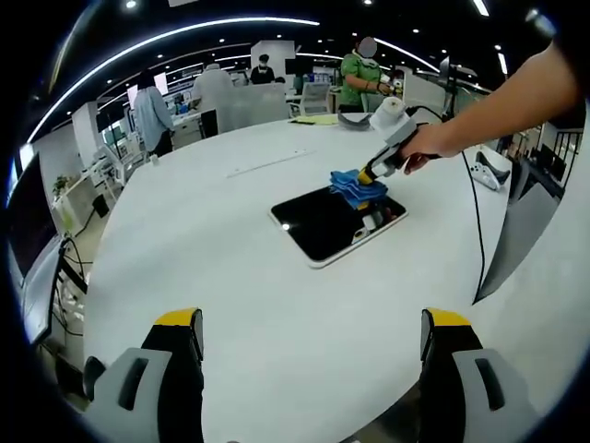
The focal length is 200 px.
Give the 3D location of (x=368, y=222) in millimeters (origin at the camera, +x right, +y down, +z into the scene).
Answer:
(112, -6, 342)

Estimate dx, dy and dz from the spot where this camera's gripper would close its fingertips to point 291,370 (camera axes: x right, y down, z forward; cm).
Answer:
(-1.4, 10.9, 4.8)

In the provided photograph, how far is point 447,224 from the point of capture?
33.7 cm

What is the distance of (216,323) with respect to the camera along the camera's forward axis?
212 millimetres

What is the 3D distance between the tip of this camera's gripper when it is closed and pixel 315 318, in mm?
116

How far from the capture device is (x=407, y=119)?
0.265 meters

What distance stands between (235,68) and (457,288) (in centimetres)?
579.6

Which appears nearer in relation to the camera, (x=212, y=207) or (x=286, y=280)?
(x=286, y=280)

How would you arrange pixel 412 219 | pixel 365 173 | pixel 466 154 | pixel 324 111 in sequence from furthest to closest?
pixel 324 111, pixel 466 154, pixel 365 173, pixel 412 219

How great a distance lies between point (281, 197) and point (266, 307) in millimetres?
247

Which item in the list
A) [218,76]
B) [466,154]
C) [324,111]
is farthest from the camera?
[324,111]

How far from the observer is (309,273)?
272 mm

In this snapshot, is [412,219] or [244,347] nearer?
[244,347]

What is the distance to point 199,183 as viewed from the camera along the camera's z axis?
1.633ft

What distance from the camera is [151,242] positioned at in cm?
32.3

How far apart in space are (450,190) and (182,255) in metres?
0.672

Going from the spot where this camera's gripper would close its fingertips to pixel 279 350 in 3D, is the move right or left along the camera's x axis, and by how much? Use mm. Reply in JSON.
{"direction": "left", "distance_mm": 28}

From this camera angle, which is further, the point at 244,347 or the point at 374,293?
the point at 374,293

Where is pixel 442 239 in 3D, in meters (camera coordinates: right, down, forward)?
(0.259, 0.025, 0.307)

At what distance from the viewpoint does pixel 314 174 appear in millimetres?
491

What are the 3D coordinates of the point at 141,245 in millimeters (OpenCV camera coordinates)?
(-367, 44, 315)

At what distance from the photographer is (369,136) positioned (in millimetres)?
786

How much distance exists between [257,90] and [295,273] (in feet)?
3.988

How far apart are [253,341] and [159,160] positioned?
1.015m

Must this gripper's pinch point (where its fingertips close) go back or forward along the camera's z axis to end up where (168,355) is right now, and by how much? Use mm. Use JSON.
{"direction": "back", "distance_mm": 72}

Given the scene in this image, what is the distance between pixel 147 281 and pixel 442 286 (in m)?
0.494

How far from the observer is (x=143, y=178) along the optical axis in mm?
604
